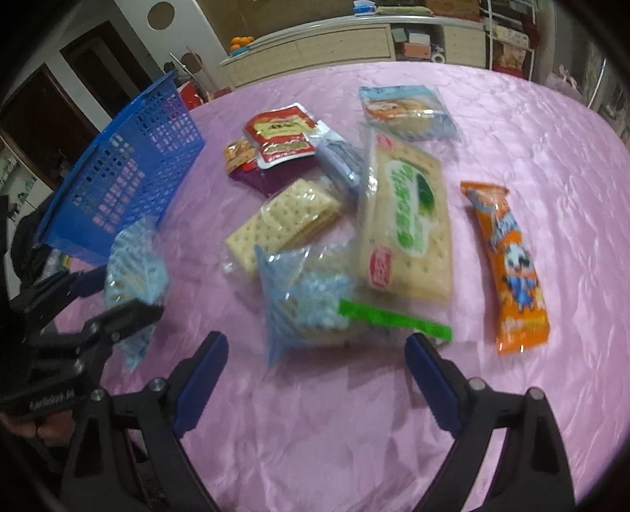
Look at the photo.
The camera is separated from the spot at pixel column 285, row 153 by 180mm.
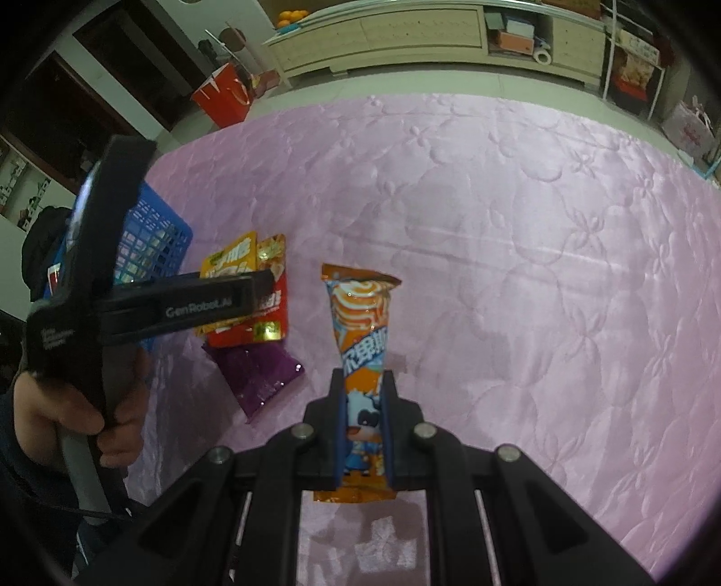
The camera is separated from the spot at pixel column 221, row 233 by 235mm.
